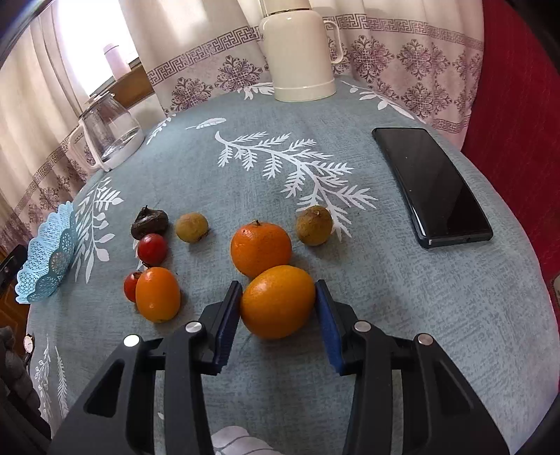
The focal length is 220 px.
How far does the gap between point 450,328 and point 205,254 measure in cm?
18.5

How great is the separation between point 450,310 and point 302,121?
283mm

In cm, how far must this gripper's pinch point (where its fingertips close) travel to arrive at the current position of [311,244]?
3.8

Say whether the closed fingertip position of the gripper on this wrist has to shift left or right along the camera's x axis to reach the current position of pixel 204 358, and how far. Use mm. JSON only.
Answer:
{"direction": "left", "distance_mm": 27}

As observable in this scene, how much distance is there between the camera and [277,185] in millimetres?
202

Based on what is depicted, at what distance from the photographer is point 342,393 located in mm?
85

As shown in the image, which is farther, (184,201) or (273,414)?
(184,201)

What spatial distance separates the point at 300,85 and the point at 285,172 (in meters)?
0.23

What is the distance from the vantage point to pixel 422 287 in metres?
0.11

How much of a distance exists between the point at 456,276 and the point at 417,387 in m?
0.10

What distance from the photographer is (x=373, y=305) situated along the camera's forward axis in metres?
0.11

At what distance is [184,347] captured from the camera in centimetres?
6.2

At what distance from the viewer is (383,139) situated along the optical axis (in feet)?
0.67

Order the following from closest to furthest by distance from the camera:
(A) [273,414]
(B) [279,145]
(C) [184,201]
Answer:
(A) [273,414] → (C) [184,201] → (B) [279,145]

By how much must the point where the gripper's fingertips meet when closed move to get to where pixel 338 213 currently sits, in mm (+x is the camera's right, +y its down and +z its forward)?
(46, -50, 35)

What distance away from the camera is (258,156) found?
24.0cm

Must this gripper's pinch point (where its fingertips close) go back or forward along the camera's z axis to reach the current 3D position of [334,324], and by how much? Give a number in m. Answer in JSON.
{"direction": "back", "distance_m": 0.052}

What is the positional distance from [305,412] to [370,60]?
2.276ft

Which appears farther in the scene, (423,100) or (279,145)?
(423,100)

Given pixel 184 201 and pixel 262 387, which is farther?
pixel 184 201

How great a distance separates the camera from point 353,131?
23.5cm

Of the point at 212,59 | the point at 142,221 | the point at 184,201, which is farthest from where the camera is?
the point at 212,59

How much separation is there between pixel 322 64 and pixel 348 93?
0.239ft

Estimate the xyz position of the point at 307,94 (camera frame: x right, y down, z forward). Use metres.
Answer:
(0.053, -0.245, 0.330)

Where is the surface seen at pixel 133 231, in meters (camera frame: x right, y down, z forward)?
(-0.146, 0.001, 0.184)

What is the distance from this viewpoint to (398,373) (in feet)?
0.27

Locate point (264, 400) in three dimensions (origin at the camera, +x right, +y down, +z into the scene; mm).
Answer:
(-7, 93, 91)
